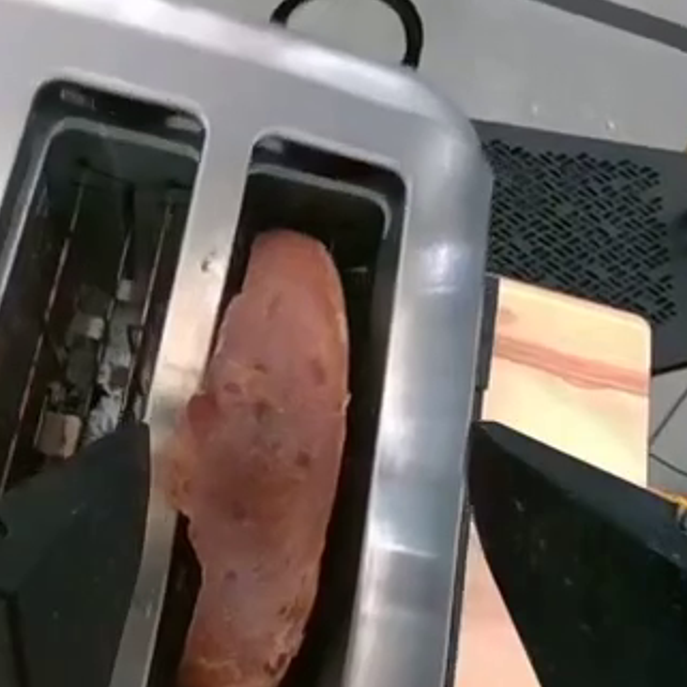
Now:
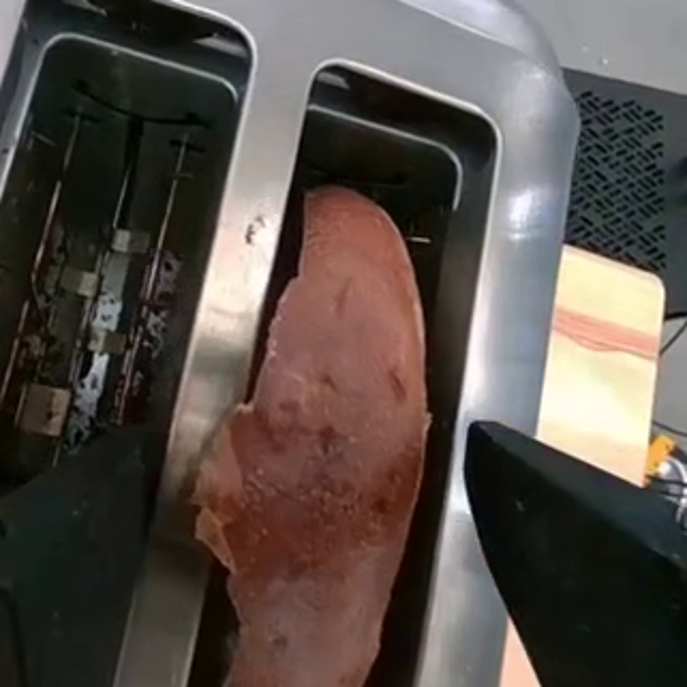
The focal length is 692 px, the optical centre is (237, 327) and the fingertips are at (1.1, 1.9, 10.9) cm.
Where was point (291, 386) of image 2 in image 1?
[232, 372]
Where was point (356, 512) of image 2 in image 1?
[284, 466]
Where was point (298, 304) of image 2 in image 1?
[240, 312]
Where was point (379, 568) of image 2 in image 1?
[308, 512]
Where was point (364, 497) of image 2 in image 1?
[291, 454]
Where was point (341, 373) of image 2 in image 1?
[271, 361]
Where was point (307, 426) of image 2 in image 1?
[244, 402]
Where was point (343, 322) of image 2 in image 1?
[274, 323]
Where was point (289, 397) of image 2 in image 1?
[231, 380]
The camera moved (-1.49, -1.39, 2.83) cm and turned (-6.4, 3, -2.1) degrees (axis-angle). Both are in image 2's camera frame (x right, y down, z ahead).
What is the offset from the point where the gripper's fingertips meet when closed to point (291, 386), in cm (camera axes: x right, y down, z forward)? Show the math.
In image 1: (232, 372)
Lens distortion: small
Corrected for the turn = (232, 372) rotated by (6.4, -3, 2.1) degrees = (195, 294)
Shift in x = 195 − 291 = -96 px
Pixels from centre = 195 − 237 = -42 px
Depth = (focal length × move right − pixels from centre × move ahead) / shift = (692 × (-1.49) − (-42) × 2.83) / (-96) = (-1031.08 − (-118.86)) / (-96) = -912.22 / (-96) = 9.5 cm
Right of the camera = (x − centre x) × depth / focal length = (291 − 237) × 9.5 / 692 = 0.7 cm
Down from the camera = (y − centre y) × depth / focal length = (386 − 327) × 9.5 / 692 = 0.8 cm
From the fingertips = (right, down, depth) − fingertips = (0.7, 0.8, 9.5) − (1.1, 1.9, 10.9) = (-0.4, -1.1, -1.4) cm
Between the fingers? maybe
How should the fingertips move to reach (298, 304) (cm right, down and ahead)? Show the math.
In image 1: (240, 312)
Lens distortion: small
Corrected for the turn = (240, 312) rotated by (6.4, -3, 2.1) degrees = (206, 234)
Shift in x = 206 − 298 = -92 px
Pixels from centre = 206 − 237 = -31 px
Depth = (focal length × move right − pixels from centre × move ahead) / shift = (692 × (-1.49) − (-31) × 2.83) / (-92) = (-1031.08 − (-87.73)) / (-92) = -943.35 / (-92) = 10.3 cm
Right of the camera = (x − centre x) × depth / focal length = (298 − 237) × 10.3 / 692 = 0.9 cm
Down from the camera = (y − centre y) × depth / focal length = (304 − 327) × 10.3 / 692 = -0.3 cm
From the fingertips = (right, down, depth) − fingertips = (0.9, -0.3, 10.3) − (1.1, 1.9, 10.9) = (-0.2, -2.2, -0.6) cm
Between the fingers? no
